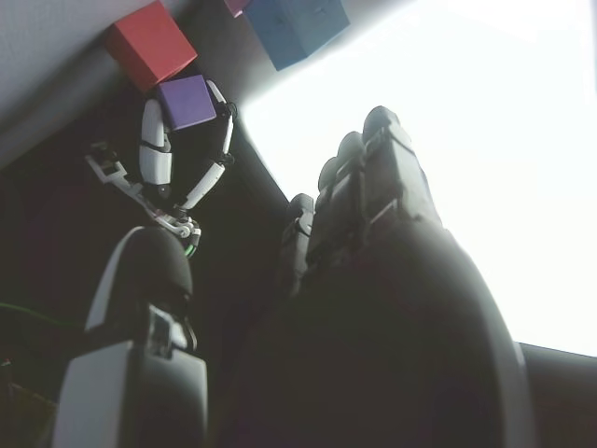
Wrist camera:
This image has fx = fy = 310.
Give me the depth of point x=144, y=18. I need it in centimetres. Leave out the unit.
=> 32.7
